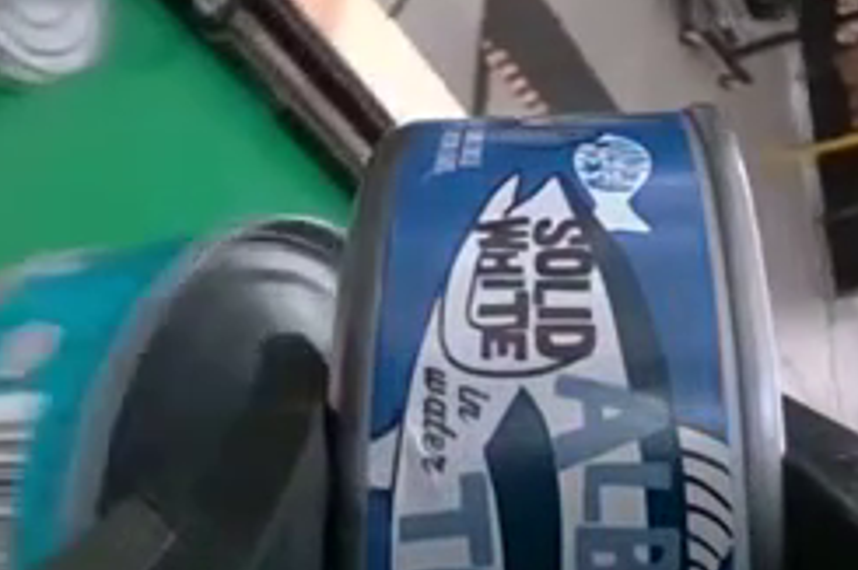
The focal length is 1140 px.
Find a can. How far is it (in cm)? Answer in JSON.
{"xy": [555, 368], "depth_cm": 9.0}
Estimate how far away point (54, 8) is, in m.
0.514
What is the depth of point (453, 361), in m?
0.091
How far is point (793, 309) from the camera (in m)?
5.205
